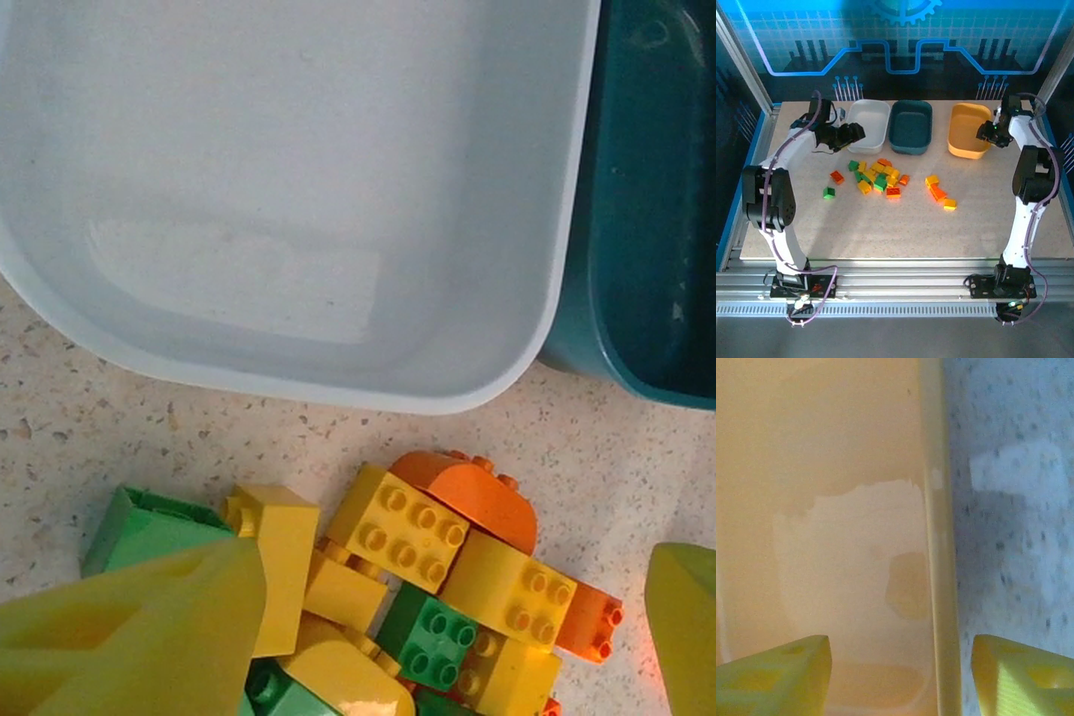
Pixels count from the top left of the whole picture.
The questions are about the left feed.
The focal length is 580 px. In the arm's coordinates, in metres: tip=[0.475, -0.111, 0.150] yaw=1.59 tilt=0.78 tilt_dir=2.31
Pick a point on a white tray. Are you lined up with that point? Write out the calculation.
White tray: at (267, 179)
Going straight down, the gripper lands at: (226, 457)
Error right in the picture ~ 0.013 m
Error up in the picture ~ 0.099 m
Picture right, in the arm's axes = (cos(yaw), sin(yaw)) = (cos(1.59), sin(1.59)) = (-0.019, 1.000)
Picture up, in the arm's axes = (-sin(yaw), cos(yaw)) = (-1.000, -0.019)
Move = error right * picture right + error up * picture up = 0.013 * (-0.019, 1.000) + 0.099 * (-1.000, -0.019) = (-0.099, 0.011) m
Goal = tip + move = (0.475, -0.111) + (-0.099, 0.011) = (0.376, -0.100) m
Distance to move = sqrt((-0.099)**2 + 0.011**2) = 0.100 m
Lined up (within 0.02 m)? 0.100 >= 0.02, so no
